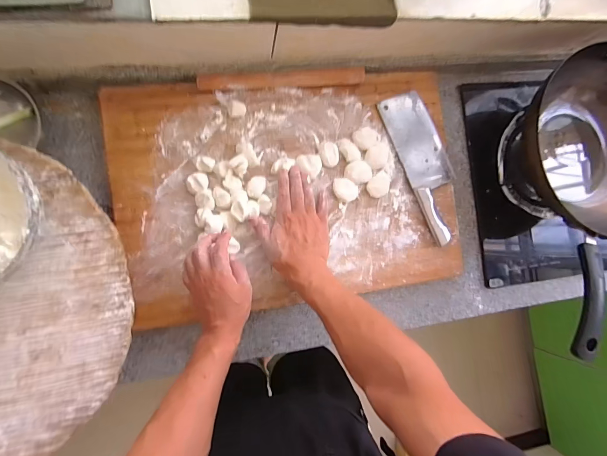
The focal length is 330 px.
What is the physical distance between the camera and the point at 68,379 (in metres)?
0.411

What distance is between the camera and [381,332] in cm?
39.6

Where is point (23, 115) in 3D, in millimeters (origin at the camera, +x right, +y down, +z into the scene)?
(-405, -163, 475)

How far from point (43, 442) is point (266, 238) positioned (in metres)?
0.381

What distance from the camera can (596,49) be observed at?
1.844 ft

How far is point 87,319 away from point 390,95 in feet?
1.967

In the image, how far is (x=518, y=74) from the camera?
679 millimetres

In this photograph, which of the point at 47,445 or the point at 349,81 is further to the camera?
the point at 349,81

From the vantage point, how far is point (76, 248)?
42.0 cm

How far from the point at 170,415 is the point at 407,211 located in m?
0.478

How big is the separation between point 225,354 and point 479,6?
0.643 metres

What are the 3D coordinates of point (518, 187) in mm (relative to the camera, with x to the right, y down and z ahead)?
(432, -81, 658)

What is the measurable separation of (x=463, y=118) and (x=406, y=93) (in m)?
0.139

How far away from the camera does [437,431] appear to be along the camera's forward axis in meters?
0.294

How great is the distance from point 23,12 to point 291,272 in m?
0.475

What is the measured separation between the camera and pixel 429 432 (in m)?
0.297

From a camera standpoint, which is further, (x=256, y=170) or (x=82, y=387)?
(x=256, y=170)

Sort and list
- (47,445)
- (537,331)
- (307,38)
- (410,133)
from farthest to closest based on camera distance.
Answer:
(537,331), (410,133), (307,38), (47,445)

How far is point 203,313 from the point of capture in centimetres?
47.5

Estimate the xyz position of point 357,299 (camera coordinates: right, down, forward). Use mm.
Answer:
(74, 96, 443)

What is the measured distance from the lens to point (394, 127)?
23.68 inches

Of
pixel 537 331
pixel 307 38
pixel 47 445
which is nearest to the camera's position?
pixel 47 445

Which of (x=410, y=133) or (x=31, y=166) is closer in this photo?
(x=31, y=166)
